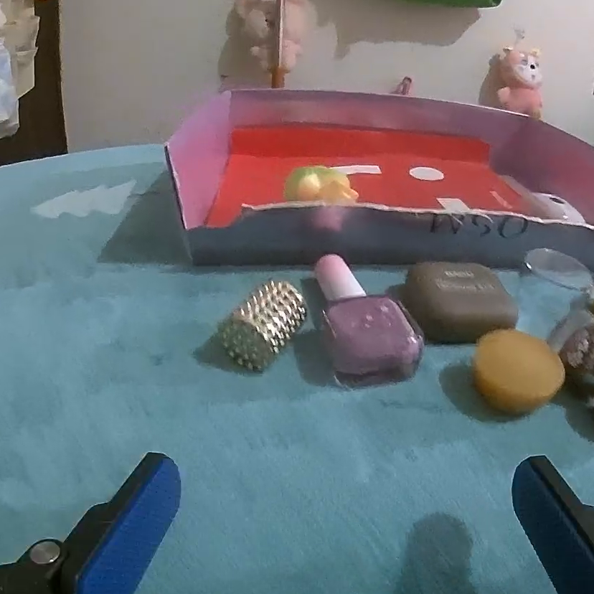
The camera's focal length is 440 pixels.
**Question:** If a tape measure were stretched from the mauve nail-polish bottle near <373, 341> to the small silver spiky block near <257, 331>, which way would it unroll in the image, right or left?
A) right B) left
**Answer:** B) left

**Question:** To put the small silver spiky block near <257, 331> on the opposite side of the mauve nail-polish bottle near <373, 341> in the camera's view, should it be moved left or right?
A) right B) left
**Answer:** A) right

